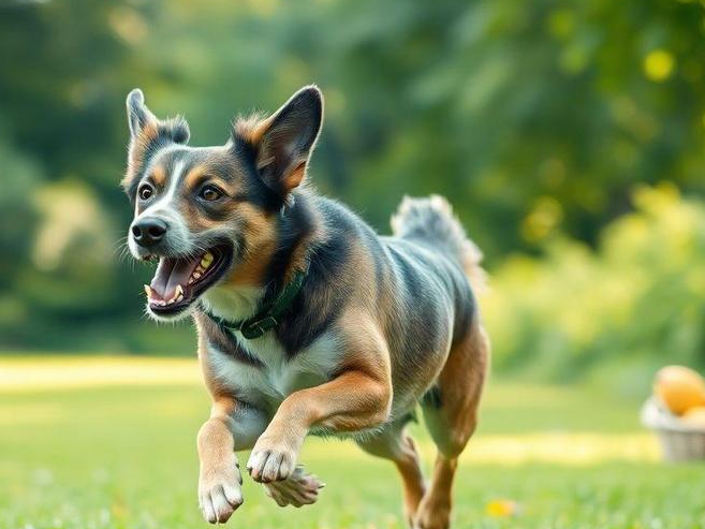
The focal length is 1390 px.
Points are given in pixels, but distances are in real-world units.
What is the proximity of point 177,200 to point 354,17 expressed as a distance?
3018cm

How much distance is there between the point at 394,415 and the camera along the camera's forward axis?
20.5ft

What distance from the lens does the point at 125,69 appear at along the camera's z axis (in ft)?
133

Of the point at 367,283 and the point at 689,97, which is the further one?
the point at 689,97

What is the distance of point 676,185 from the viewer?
109 feet

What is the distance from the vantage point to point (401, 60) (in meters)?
35.8

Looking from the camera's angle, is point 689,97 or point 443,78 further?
point 443,78

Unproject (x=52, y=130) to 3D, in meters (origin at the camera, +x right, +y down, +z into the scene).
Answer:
(-8.80, -3.93, 40.84)

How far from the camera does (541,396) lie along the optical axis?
21.9 meters

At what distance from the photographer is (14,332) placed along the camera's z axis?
47.6 meters

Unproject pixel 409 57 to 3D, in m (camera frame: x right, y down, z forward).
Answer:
(1.44, -5.24, 35.36)

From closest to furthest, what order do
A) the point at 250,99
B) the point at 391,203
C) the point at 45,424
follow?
the point at 45,424 → the point at 391,203 → the point at 250,99

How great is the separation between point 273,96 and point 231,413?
43.6 metres

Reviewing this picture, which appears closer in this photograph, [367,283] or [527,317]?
[367,283]

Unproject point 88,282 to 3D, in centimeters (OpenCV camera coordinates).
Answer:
(-891, 62, 4694)

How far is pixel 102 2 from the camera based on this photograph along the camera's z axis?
38.8 metres

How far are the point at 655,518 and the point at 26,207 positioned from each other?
131ft

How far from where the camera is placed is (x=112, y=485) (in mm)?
10485

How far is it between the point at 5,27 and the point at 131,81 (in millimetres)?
4633

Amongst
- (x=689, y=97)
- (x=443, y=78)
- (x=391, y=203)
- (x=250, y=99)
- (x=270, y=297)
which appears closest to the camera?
(x=270, y=297)

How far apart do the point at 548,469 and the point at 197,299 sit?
23.0 feet

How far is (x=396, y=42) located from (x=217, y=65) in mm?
16023

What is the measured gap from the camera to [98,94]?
40.6m
